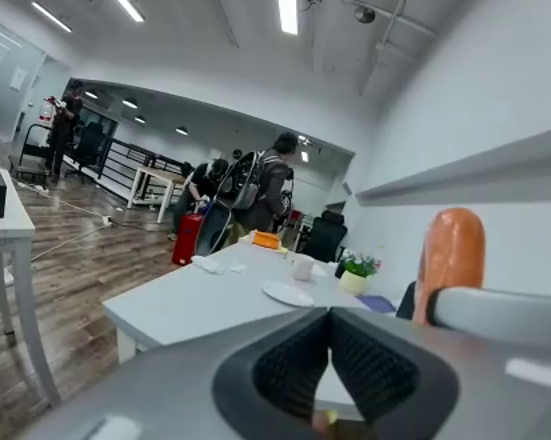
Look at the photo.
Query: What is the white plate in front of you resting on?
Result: on the white table
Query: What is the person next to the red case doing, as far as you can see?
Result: bending over
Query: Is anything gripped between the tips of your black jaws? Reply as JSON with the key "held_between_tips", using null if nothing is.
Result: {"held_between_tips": null}
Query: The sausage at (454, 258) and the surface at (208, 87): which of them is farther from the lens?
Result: The surface at (208, 87).
